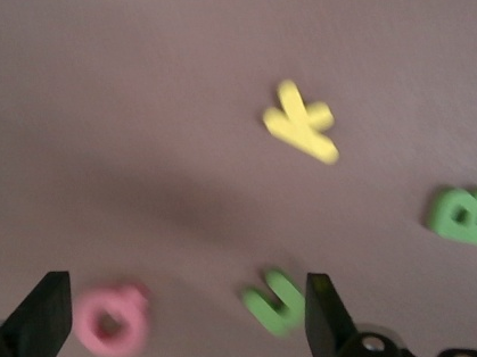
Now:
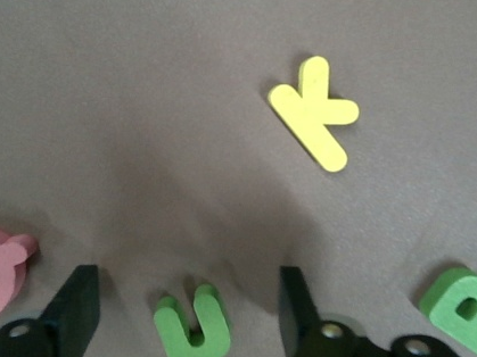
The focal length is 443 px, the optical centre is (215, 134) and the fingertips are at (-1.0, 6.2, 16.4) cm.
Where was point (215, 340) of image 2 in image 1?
[297, 307]
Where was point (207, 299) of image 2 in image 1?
[277, 279]
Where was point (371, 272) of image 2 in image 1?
[386, 217]
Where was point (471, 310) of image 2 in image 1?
[465, 217]
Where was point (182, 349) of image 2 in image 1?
[275, 320]
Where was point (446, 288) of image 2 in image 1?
[442, 207]
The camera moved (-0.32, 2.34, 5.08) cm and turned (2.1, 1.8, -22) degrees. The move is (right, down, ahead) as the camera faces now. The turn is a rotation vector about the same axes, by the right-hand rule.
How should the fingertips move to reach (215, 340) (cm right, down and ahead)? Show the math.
In image 1: (297, 307)
Lens distortion: small
Corrected for the turn = (297, 307) rotated by (-2.1, -1.8, 22) degrees = (210, 341)
Disparity in x = 210 - 215 = -5 px, too small to triangulate
Depth by eye ≈ 14.8 cm
Right of the camera = (x - centre x) · depth / focal length = (215 - 215) · 14.8 / 443 = 0.0 cm
Down from the camera = (y - centre y) · depth / focal length = (340 - 134) · 14.8 / 443 = 6.9 cm
Offset = (right, down, depth) - fingertips = (0.0, 6.9, 14.8) - (-1.0, 6.2, 16.4) = (1.0, 0.7, -1.6) cm
Between the fingers? yes
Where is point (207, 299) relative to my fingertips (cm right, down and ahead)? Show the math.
In image 1: (277, 279)
Lens distortion: small
Corrected for the turn = (277, 279) rotated by (-2.1, -1.8, 22) degrees = (201, 307)
Disparity in y = 307 - 299 = 8 px, too small to triangulate
Depth by eye ≈ 14.8 cm
Right of the camera = (x - centre x) · depth / focal length = (207 - 215) · 14.8 / 443 = -0.3 cm
Down from the camera = (y - centre y) · depth / focal length = (299 - 134) · 14.8 / 443 = 5.5 cm
Offset = (right, down, depth) - fingertips = (-0.3, 5.5, 14.8) - (-1.0, 6.2, 16.4) = (0.7, -0.7, -1.6) cm
Between the fingers? yes
